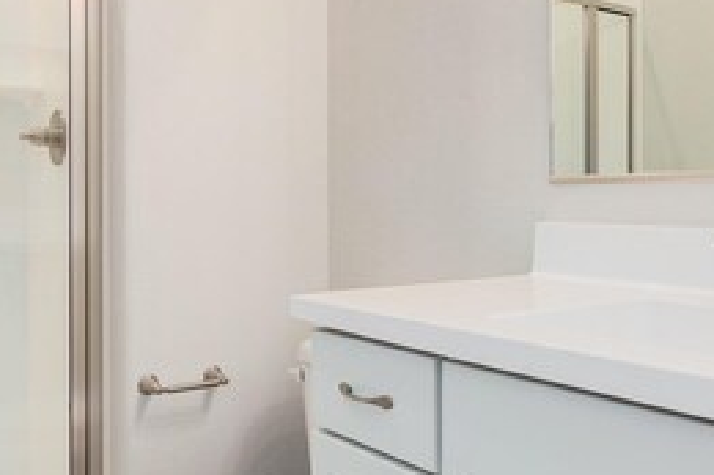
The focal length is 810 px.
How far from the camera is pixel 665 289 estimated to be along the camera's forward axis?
1.20 m

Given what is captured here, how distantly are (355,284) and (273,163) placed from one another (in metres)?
0.36

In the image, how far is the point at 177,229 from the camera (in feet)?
6.21

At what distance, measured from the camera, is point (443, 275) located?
1.71 meters

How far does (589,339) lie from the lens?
0.81m

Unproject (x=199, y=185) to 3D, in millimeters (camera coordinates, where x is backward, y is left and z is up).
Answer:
(-1917, 368, 126)

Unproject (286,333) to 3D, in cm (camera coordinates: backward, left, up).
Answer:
(-205, 17, -24)

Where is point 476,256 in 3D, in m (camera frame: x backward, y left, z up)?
(-1.63, -0.24, -0.04)

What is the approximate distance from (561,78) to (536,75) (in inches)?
2.4

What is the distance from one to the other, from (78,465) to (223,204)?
70 centimetres

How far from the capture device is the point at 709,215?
122 centimetres

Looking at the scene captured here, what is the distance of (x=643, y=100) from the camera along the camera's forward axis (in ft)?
4.34

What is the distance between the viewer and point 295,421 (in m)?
2.08

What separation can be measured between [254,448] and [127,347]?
1.36ft

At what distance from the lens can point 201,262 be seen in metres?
1.93

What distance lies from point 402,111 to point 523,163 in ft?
1.29

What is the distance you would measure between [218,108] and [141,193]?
278 millimetres

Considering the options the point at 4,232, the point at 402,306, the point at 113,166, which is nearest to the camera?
the point at 402,306

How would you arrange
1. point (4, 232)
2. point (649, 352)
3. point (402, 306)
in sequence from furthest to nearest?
point (4, 232), point (402, 306), point (649, 352)

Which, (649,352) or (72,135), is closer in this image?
(649,352)

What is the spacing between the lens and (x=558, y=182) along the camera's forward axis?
1.45 m

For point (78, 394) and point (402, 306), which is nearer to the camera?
point (402, 306)
